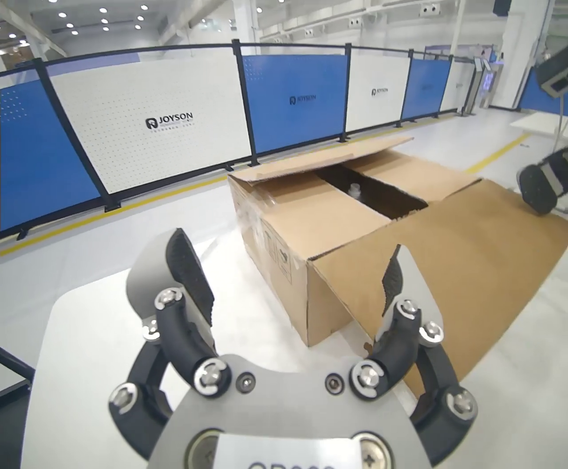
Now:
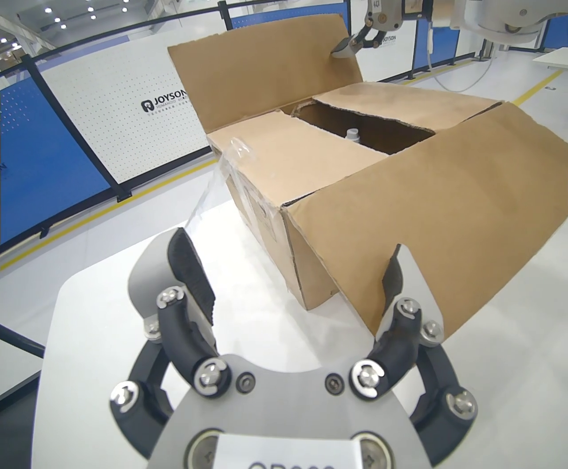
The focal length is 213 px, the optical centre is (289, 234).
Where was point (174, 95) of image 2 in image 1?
[179, 116]
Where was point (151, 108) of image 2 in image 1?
[154, 126]
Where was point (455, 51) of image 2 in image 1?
[440, 106]
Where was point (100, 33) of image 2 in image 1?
[112, 50]
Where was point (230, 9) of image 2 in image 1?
[241, 48]
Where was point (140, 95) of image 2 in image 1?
[145, 112]
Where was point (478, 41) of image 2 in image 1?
[460, 98]
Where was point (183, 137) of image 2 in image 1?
[182, 156]
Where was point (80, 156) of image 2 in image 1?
[74, 162]
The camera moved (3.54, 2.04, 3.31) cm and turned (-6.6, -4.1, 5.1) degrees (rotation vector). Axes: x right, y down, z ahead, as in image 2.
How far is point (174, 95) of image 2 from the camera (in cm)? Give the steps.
Match in image 1: (179, 116)
Lens distortion: too large to triangulate
Estimated depth ≈ 177.8 cm
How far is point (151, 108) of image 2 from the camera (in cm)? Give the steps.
Match in image 1: (154, 126)
Lens distortion: too large to triangulate
Estimated depth ≈ 173.2 cm
